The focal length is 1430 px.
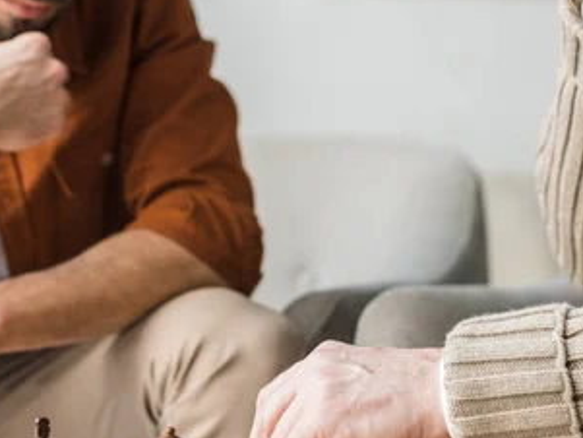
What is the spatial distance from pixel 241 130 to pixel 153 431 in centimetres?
167

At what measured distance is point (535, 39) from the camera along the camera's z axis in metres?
3.52

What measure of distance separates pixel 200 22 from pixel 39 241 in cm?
147

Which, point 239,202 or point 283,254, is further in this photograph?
point 283,254

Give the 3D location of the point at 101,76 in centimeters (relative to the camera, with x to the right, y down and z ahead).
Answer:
(-27, -21, 205)

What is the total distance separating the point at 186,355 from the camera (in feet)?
5.75

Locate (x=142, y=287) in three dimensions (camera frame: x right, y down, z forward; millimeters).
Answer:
(-192, 88, 1830)

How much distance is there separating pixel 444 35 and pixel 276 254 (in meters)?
1.14

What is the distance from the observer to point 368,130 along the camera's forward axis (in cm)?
349

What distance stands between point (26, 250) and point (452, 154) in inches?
34.5

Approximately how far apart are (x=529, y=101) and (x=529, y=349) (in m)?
2.52

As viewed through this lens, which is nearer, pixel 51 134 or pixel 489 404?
pixel 489 404

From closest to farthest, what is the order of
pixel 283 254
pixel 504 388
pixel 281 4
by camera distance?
1. pixel 504 388
2. pixel 283 254
3. pixel 281 4

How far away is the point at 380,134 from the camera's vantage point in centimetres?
349

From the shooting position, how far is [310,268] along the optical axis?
253cm

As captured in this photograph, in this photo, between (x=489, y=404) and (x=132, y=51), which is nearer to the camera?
(x=489, y=404)

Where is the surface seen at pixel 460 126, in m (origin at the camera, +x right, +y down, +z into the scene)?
(0.41, -0.22, 3.52)

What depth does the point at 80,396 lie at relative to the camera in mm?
1842

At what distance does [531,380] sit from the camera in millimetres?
1061

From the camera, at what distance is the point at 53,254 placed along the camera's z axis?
2.01m

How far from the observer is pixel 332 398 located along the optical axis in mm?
1075

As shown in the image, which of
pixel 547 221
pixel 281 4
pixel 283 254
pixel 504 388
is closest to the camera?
pixel 504 388

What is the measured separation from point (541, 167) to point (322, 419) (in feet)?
2.42
